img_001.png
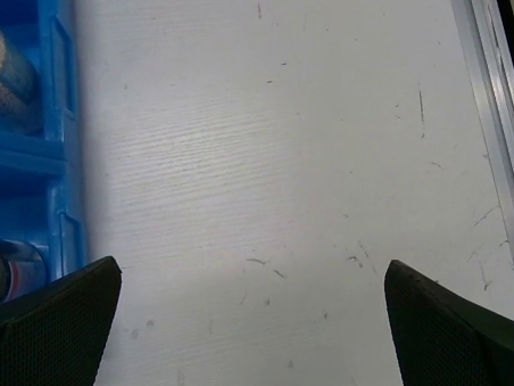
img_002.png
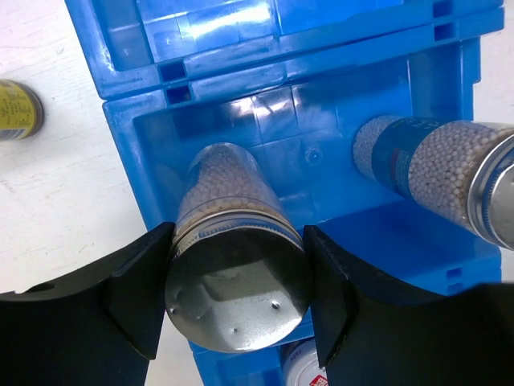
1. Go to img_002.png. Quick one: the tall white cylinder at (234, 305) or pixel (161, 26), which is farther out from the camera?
The more distant is pixel (161, 26).
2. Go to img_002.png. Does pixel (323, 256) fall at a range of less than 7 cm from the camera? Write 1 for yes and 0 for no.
0
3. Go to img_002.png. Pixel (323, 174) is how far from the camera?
28.3 cm, roughly.
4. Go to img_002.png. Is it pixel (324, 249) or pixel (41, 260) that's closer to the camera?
Going with pixel (324, 249).
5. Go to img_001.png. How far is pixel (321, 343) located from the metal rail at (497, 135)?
Somewhere around 26.1 cm.
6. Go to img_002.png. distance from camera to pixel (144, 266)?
The depth is 10.5 cm.
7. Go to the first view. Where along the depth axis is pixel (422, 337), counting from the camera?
About 10.9 cm.
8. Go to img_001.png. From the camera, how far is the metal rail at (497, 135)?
It's 42.5 cm away.
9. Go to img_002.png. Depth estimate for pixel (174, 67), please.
I'd say 14.8 cm.
